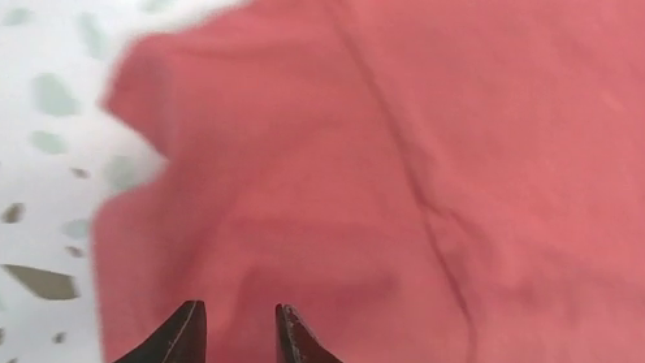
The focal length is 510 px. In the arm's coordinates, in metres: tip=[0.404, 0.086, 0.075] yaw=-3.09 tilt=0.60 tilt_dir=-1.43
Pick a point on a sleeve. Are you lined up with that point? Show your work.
Sleeve: pixel (182, 172)
Spot straight below the gripper: (254, 250)
Gap right in the picture ≈ -0.028 m
Gap up in the picture ≈ 0.033 m
Picture right, in the arm's axes = (cos(yaw), sin(yaw)) = (cos(-3.09), sin(-3.09)) = (-0.999, -0.052)
Picture up, in the arm's axes = (-sin(yaw), cos(yaw)) = (0.052, -0.999)
Move = gap right * picture right + gap up * picture up = -0.028 * (-0.999, -0.052) + 0.033 * (0.052, -0.999) = (0.030, -0.032) m
Target = tip + move = (0.404, 0.086) + (0.030, -0.032) = (0.434, 0.054) m
Distance to move = sqrt(0.030^2 + (-0.032)^2) = 0.044 m
Lined up (within 0.02 m)? 0.044 >= 0.02, so no
